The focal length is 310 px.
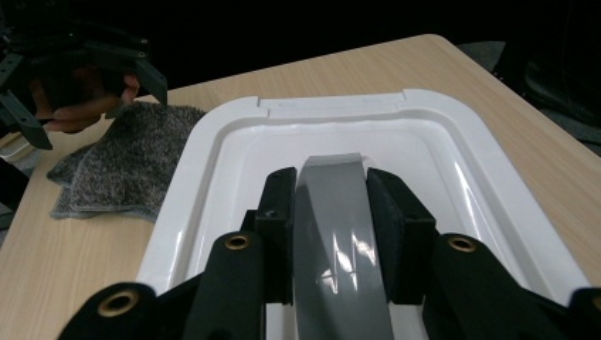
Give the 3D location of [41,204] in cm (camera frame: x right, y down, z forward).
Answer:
(-28.1, 3.8, 33.3)

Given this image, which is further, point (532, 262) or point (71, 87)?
point (71, 87)

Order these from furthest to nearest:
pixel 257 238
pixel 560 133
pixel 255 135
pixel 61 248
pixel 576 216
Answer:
pixel 560 133, pixel 61 248, pixel 576 216, pixel 255 135, pixel 257 238

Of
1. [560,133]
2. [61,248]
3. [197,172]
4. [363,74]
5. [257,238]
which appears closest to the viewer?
[257,238]

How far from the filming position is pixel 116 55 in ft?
0.87

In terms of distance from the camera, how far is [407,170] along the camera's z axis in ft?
0.48

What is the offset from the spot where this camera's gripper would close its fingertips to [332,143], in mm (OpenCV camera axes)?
(8, -21, 53)

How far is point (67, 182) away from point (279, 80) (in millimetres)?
291

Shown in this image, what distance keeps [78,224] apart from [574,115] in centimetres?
173.8

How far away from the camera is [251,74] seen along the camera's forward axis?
0.47m

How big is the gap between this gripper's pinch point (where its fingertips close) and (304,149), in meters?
0.05

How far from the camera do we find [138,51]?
0.28 meters

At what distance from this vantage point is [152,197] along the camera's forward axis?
0.30 m

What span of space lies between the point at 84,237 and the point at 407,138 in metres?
0.31

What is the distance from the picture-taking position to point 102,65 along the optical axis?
0.27m

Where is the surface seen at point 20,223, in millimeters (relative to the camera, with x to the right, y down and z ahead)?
(-291, 55, 319)

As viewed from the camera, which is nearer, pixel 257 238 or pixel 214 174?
pixel 257 238

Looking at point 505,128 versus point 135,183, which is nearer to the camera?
point 135,183

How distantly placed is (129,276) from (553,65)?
5.421 feet

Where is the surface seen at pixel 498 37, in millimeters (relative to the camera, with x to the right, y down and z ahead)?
(924, -618, 1428)

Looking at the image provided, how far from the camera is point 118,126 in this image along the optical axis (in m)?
0.34

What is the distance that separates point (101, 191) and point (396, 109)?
27.8 centimetres

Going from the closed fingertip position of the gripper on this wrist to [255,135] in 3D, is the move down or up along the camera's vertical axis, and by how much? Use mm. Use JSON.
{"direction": "up", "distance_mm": 26}

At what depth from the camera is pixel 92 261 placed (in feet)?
0.93

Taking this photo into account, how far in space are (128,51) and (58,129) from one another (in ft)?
0.38

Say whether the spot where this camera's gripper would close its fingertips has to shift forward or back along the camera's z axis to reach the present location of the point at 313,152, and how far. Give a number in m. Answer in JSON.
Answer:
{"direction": "forward", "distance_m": 0.048}

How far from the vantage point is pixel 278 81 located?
451 mm
